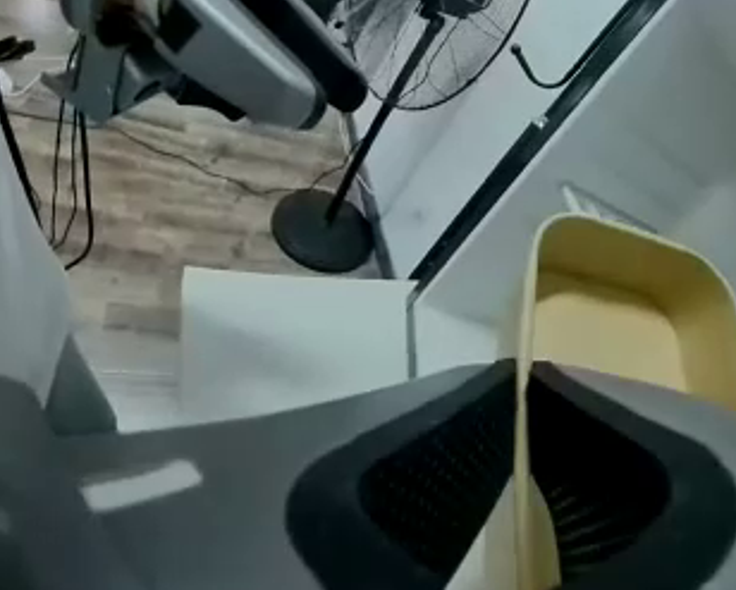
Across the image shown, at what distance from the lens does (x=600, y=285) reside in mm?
146

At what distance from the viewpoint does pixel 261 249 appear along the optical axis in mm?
1419

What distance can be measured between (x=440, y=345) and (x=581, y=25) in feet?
2.79

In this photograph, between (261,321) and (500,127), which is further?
(500,127)

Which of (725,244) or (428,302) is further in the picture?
(428,302)

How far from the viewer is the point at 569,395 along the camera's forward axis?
0.285 ft

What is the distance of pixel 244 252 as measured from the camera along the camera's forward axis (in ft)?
4.55

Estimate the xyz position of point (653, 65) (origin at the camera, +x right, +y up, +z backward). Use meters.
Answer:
(0.196, 0.162, -0.166)

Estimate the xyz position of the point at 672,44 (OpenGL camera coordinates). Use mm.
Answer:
(205, 174, -149)

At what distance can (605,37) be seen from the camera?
1.252ft

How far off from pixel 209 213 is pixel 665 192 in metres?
1.47

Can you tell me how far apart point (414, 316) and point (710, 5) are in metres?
0.41

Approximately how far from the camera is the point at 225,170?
154.0 cm

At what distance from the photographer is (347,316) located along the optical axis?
437 mm

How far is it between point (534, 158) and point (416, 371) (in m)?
0.24

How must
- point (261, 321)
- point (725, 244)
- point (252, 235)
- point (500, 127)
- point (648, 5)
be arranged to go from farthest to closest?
point (252, 235) > point (500, 127) > point (261, 321) > point (725, 244) > point (648, 5)

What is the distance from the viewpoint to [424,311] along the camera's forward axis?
1.365 ft
